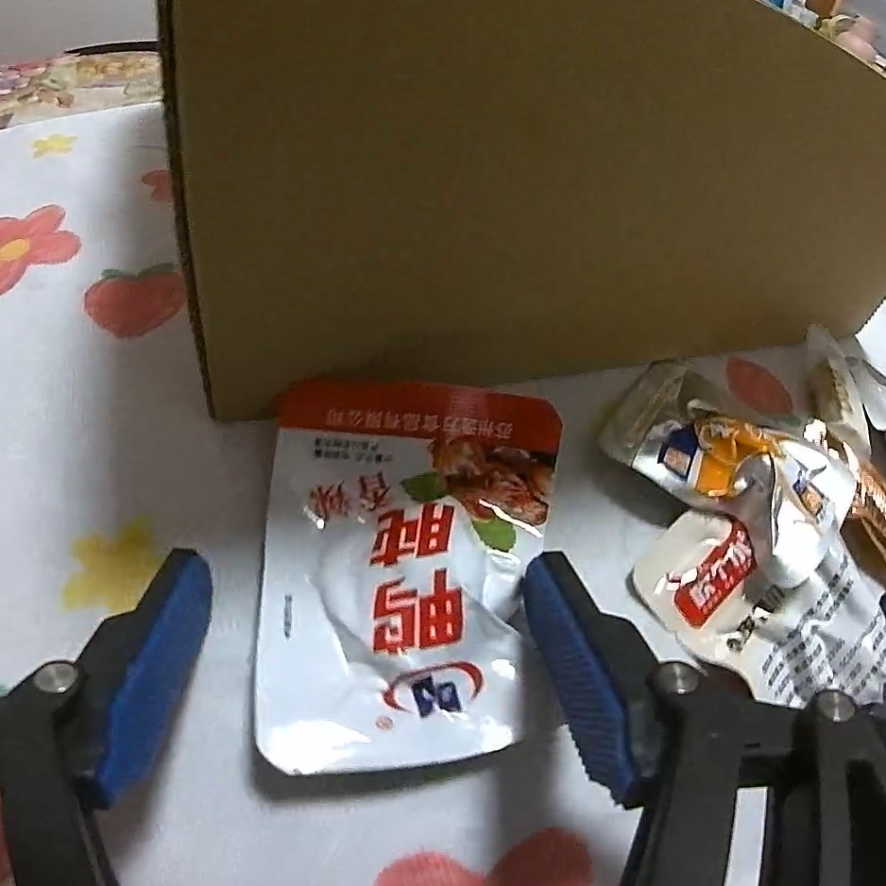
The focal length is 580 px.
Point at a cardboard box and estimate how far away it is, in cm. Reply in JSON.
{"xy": [464, 140], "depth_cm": 9.5}
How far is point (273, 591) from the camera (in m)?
0.115
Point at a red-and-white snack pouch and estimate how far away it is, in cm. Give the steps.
Location: (412, 499)
Edge pixels: (264, 574), (518, 585)
Size in pixels = sqrt((518 - 264)^2 + (585 - 574)^2) = 254 px
True size ≈ 5.3 cm
Distance from the camera = focal length * true size / size in pixels = 580 * 5.3 / 254 = 12.1 cm
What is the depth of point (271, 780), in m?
0.097
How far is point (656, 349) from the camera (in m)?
0.174
